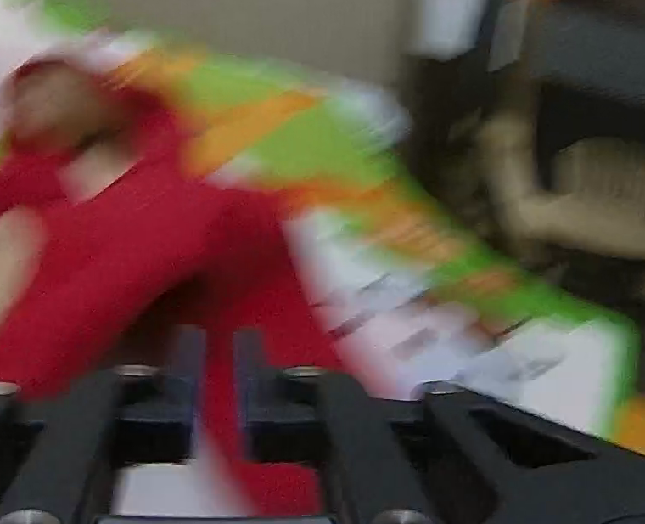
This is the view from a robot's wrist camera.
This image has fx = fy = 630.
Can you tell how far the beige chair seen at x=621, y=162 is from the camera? 41.3 inches
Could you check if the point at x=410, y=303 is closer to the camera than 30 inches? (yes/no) Yes
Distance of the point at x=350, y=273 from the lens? 21.1 inches
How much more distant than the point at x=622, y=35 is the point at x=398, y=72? 19.2 inches
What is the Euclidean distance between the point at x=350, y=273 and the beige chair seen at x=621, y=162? 29.7 inches
